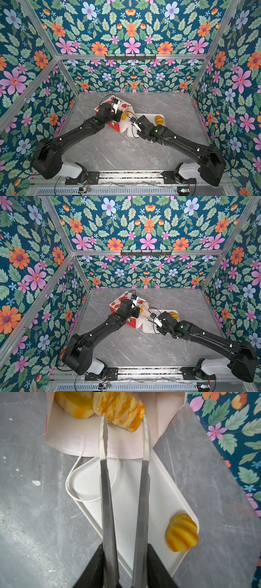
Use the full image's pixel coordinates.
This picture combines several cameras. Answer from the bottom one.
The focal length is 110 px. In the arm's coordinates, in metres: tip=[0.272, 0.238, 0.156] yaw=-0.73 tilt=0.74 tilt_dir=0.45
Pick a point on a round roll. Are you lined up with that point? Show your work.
Round roll: pixel (74, 402)
Going straight down, the gripper lands at: (123, 549)
Gap right in the image ≈ -0.063 m
Gap up in the image ≈ 0.215 m
Image right, in the arm's axes = (cos(yaw), sin(yaw)) = (cos(-0.73), sin(-0.73)) = (0.745, -0.667)
Image up, in the arm's axes = (-sin(yaw), cos(yaw)) = (0.667, 0.745)
Move = gap right × image right + gap up × image up = -0.063 × (0.745, -0.667) + 0.215 × (0.667, 0.745) = (0.096, 0.202) m
Target = tip + move = (0.272, 0.238) + (0.096, 0.202) = (0.368, 0.440) m
Length of the move = √(0.096² + 0.202²) = 0.224 m
Lined up (within 0.02 m)? 0.224 ≥ 0.02, so no
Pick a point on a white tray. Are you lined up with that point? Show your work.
White tray: pixel (164, 493)
Going straight down, the gripper lands at: (123, 549)
Gap right in the image ≈ 0.163 m
Gap up in the image ≈ 0.072 m
Image right, in the arm's axes = (cos(yaw), sin(yaw)) = (cos(-0.73), sin(-0.73)) = (0.745, -0.667)
Image up, in the arm's axes = (-sin(yaw), cos(yaw)) = (0.667, 0.745)
Move = gap right × image right + gap up × image up = 0.163 × (0.745, -0.667) + 0.072 × (0.667, 0.745) = (0.169, -0.055) m
Target = tip + move = (0.272, 0.238) + (0.169, -0.055) = (0.441, 0.183) m
Length of the move = √(0.169² + (-0.055)²) = 0.178 m
Lined up (within 0.02 m)? 0.178 ≥ 0.02, so no
